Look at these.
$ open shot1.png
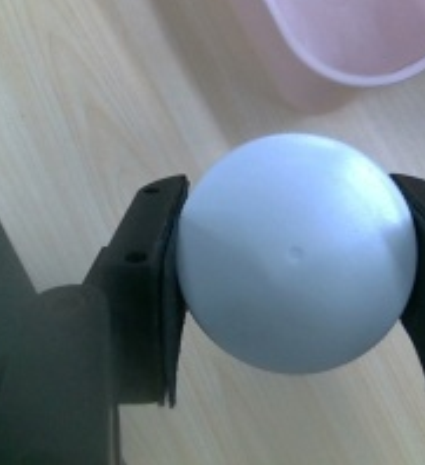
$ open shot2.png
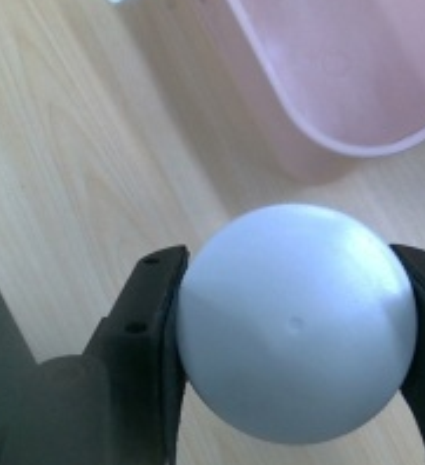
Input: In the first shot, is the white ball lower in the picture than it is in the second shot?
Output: No
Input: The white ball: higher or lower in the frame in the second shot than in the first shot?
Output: Lower
